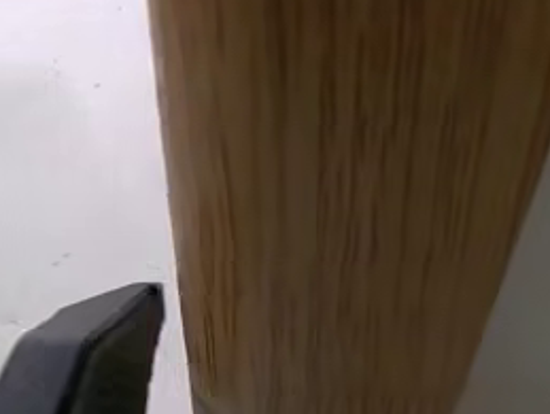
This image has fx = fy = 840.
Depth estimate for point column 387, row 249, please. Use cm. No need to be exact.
Approximately 8 centimetres.

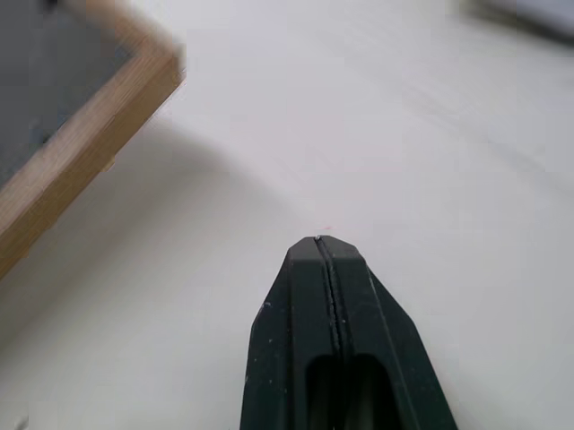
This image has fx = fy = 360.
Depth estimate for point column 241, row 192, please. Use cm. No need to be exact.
Approximately 14 centimetres.

